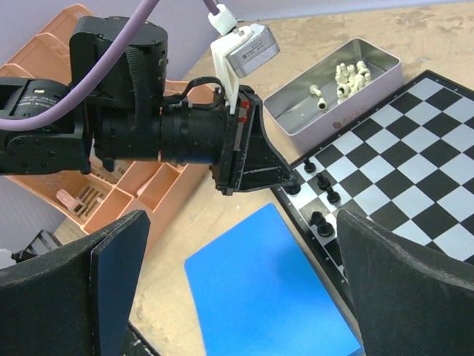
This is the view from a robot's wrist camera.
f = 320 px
* **side offset the blue sheet @ (273,282) (cm; positive means right):** 4
